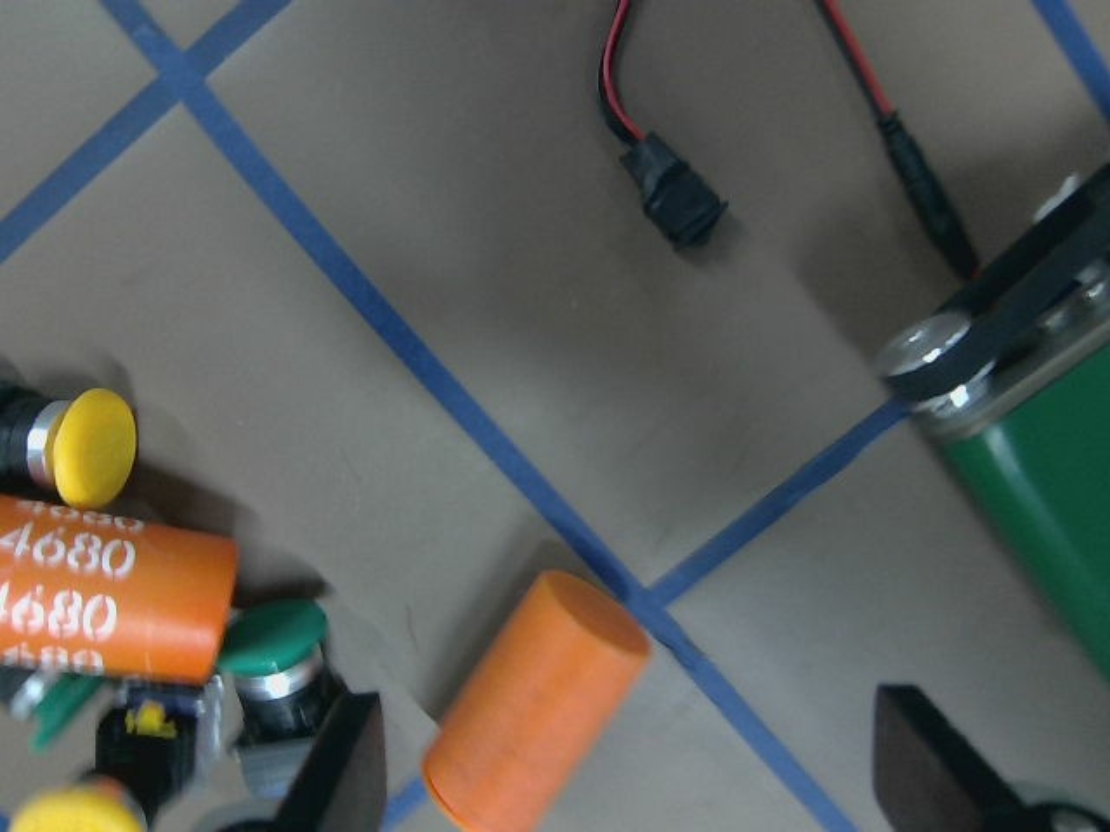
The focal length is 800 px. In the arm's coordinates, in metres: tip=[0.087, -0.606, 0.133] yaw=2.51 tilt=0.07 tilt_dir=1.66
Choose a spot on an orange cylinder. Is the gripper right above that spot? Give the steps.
Orange cylinder: at (557, 675)
Spot straight below the gripper: (580, 518)
Offset right in the image ≈ -0.010 m
Offset up in the image ≈ -0.040 m
Image right, in the arm's axes = (cos(yaw), sin(yaw)) = (cos(2.51), sin(2.51)) = (-0.807, 0.590)
Image up, in the arm's axes = (-sin(yaw), cos(yaw)) = (-0.590, -0.807)
Move = offset right × image right + offset up × image up = -0.010 × (-0.807, 0.590) + (-0.040) × (-0.590, -0.807) = (0.032, 0.026) m
Target = tip + move = (0.087, -0.606) + (0.032, 0.026) = (0.119, -0.580) m
Length of the move = √(0.032² + 0.026²) = 0.041 m
Lined up (within 0.02 m)? 0.041 ≥ 0.02, so no
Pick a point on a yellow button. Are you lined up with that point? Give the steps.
Yellow button: at (94, 446)
Spot straight below the gripper: (580, 518)
Offset right in the image ≈ -0.154 m
Offset up in the image ≈ 0.037 m
Image right, in the arm's axes = (cos(yaw), sin(yaw)) = (cos(2.51), sin(2.51)) = (-0.807, 0.590)
Image up, in the arm's axes = (-sin(yaw), cos(yaw)) = (-0.590, -0.807)
Move = offset right × image right + offset up × image up = -0.154 × (-0.807, 0.590) + 0.037 × (-0.590, -0.807) = (0.102, -0.121) m
Target = tip + move = (0.087, -0.606) + (0.102, -0.121) = (0.189, -0.727) m
Length of the move = √(0.102² + (-0.121)²) = 0.158 m
Lined up (within 0.02 m)? 0.158 ≥ 0.02, so no
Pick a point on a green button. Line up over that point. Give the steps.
Green button: at (280, 633)
Spot straight below the gripper: (580, 518)
Offset right in the image ≈ -0.102 m
Offset up in the image ≈ -0.028 m
Image right, in the arm's axes = (cos(yaw), sin(yaw)) = (cos(2.51), sin(2.51)) = (-0.807, 0.590)
Image up, in the arm's axes = (-sin(yaw), cos(yaw)) = (-0.590, -0.807)
Move = offset right × image right + offset up × image up = -0.102 × (-0.807, 0.590) + (-0.028) × (-0.590, -0.807) = (0.099, -0.038) m
Target = tip + move = (0.087, -0.606) + (0.099, -0.038) = (0.186, -0.644) m
Length of the move = √(0.099² + (-0.038)²) = 0.106 m
Lined up already (within 0.02 m)? 0.106 ≥ 0.02, so no
